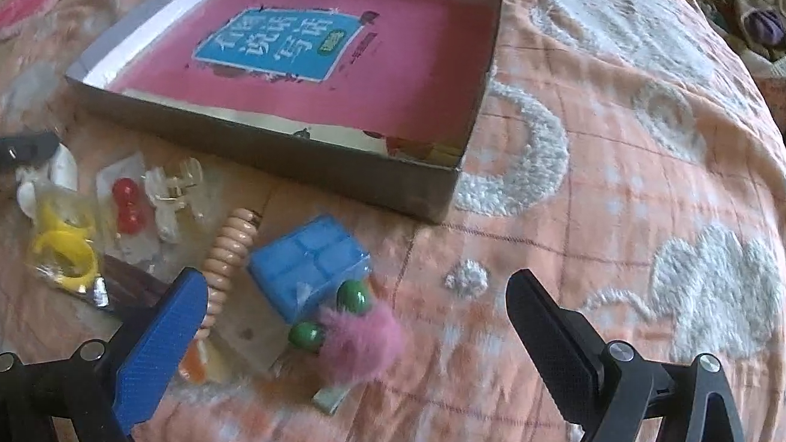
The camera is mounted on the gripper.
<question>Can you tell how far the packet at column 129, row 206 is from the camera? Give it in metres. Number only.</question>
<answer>0.173</answer>
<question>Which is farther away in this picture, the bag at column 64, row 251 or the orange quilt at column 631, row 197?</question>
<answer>orange quilt</answer>
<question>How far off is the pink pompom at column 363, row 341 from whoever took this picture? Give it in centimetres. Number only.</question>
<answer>12.1</answer>
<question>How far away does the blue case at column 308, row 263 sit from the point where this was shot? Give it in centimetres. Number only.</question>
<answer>14.0</answer>
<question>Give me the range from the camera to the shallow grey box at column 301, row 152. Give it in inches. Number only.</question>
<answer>6.5</answer>
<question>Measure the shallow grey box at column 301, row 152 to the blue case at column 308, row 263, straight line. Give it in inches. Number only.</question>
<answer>2.0</answer>
